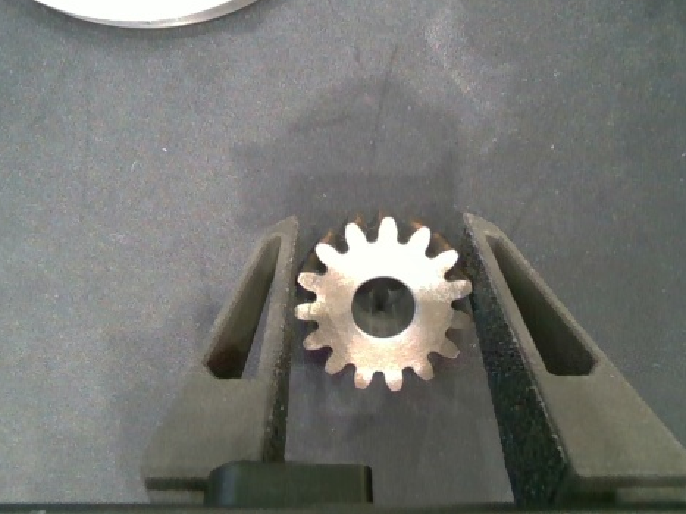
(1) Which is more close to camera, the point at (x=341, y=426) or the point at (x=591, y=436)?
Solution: the point at (x=591, y=436)
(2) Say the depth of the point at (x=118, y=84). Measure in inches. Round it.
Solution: 5 inches
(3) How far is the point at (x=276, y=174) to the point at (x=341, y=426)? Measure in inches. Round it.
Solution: 3 inches
